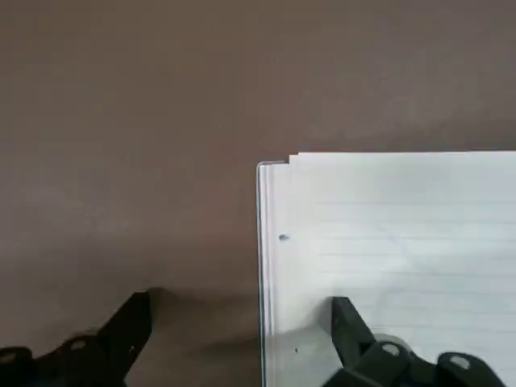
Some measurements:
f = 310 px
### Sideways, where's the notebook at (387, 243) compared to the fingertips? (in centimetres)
For the notebook at (387, 243): 6.6 centimetres right.

